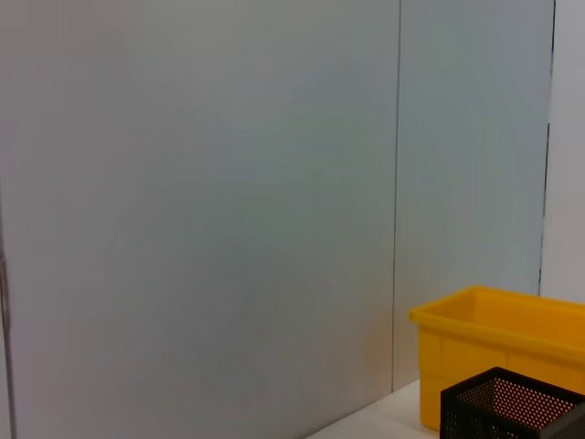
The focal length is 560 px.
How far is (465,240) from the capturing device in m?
0.729

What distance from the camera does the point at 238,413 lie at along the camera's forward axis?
0.484 metres

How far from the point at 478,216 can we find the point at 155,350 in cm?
49.3

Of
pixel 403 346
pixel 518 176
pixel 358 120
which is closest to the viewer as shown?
pixel 358 120

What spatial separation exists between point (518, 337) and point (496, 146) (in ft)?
1.204

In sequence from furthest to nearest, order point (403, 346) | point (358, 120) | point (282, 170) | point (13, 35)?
1. point (403, 346)
2. point (358, 120)
3. point (282, 170)
4. point (13, 35)

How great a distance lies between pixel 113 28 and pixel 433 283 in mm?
472

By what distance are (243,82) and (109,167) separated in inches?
5.30

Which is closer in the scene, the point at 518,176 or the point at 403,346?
the point at 403,346

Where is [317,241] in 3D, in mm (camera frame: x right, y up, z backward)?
(30, -19, -530)

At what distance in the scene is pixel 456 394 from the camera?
1.314ft

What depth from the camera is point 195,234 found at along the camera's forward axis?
0.435 metres

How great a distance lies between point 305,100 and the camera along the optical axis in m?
0.502

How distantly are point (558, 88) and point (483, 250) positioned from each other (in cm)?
30.5

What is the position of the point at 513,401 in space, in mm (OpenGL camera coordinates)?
(169, -134, -420)

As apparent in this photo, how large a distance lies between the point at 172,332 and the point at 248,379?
9.4cm

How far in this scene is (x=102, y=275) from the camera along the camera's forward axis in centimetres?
38.7

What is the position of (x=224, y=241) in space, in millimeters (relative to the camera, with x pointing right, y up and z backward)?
(-51, -16, -455)

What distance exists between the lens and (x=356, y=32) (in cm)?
54.0

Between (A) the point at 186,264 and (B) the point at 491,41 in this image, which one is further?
(B) the point at 491,41

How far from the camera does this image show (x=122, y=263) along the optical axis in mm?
397

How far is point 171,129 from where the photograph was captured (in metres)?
0.412

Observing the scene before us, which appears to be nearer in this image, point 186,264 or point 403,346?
point 186,264
